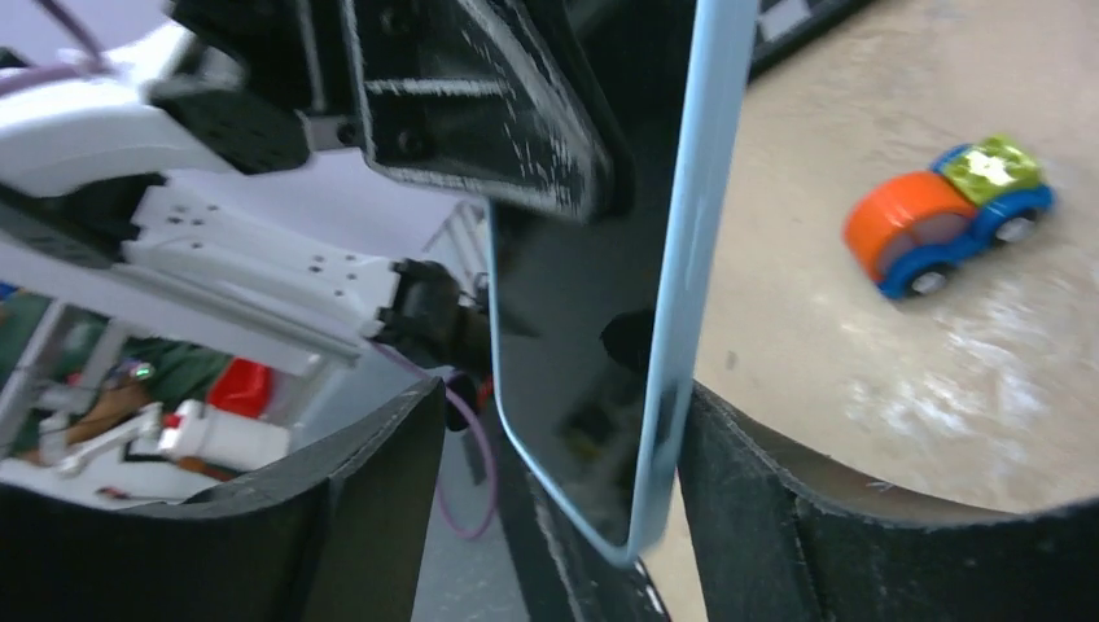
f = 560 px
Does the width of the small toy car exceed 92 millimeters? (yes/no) No.
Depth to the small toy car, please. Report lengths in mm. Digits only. 298
